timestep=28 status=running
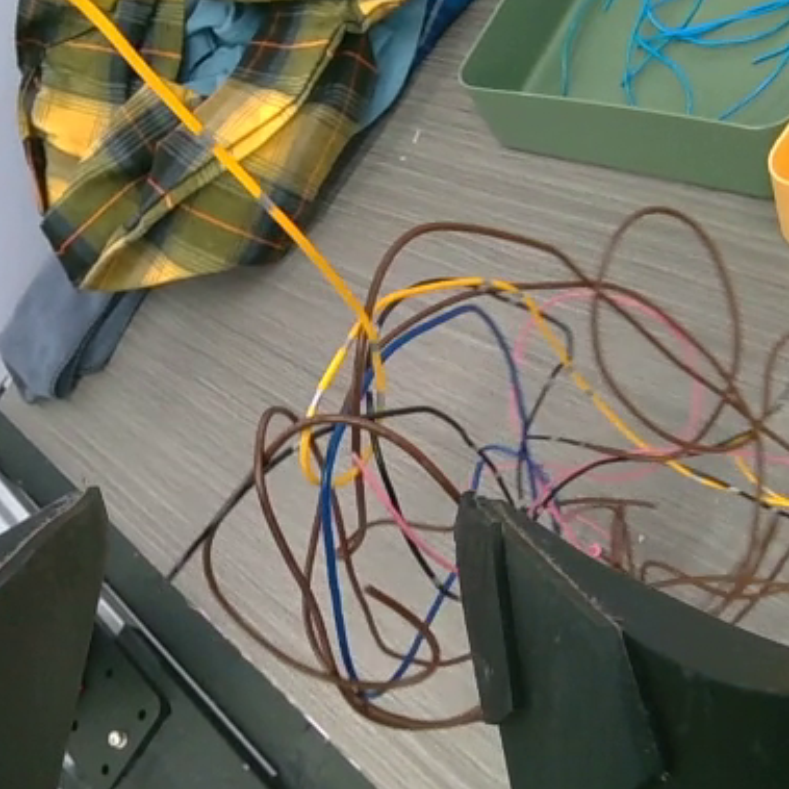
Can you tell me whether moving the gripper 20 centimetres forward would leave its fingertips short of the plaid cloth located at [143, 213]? yes
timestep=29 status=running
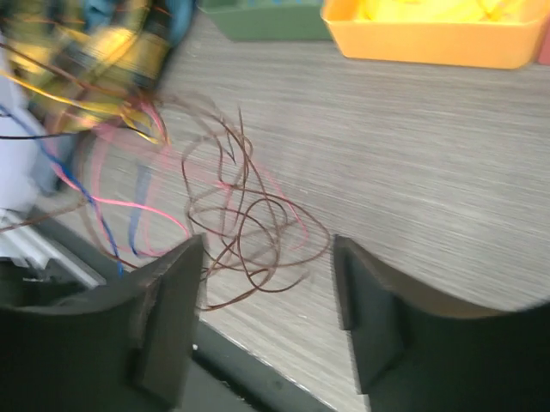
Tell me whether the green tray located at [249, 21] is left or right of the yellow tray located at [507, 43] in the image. left
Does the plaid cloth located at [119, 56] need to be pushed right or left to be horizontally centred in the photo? right
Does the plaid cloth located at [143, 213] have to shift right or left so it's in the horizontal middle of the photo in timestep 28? right
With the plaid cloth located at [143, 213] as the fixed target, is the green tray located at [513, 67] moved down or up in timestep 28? down
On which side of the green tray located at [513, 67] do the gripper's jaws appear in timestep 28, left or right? left
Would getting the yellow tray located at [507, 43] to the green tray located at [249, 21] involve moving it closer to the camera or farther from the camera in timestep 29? farther
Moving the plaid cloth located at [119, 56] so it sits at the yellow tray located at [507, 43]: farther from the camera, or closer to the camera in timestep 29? closer
